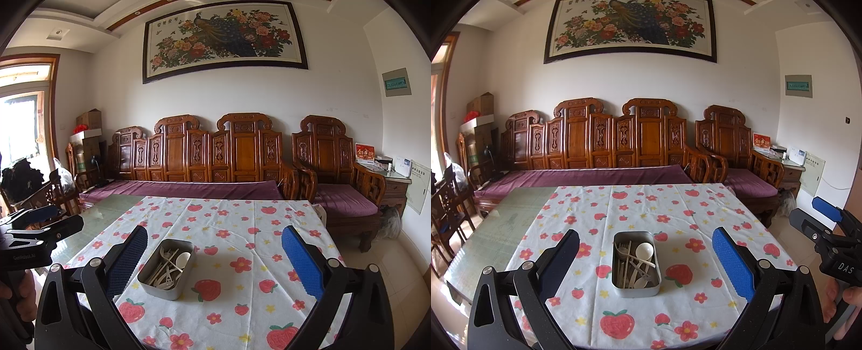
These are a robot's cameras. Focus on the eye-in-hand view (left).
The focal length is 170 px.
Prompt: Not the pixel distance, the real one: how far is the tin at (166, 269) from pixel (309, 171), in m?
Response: Somewhere around 0.973m.

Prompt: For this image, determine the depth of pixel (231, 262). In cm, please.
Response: Depth: 49.0cm.

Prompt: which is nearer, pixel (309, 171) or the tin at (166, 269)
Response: It's the tin at (166, 269).

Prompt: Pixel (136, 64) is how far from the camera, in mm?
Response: Its depth is about 1523mm.

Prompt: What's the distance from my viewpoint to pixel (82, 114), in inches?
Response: It's 64.9in away.

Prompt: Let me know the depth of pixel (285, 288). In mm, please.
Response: Pixel (285, 288) sits about 362mm away.

